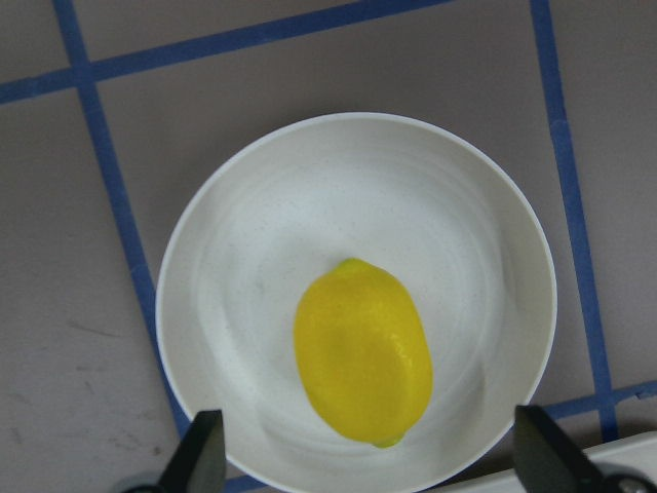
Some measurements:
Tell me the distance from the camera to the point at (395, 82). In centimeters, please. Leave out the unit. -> 24.5
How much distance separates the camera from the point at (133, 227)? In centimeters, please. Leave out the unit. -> 25.2
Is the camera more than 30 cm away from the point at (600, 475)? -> Nope.
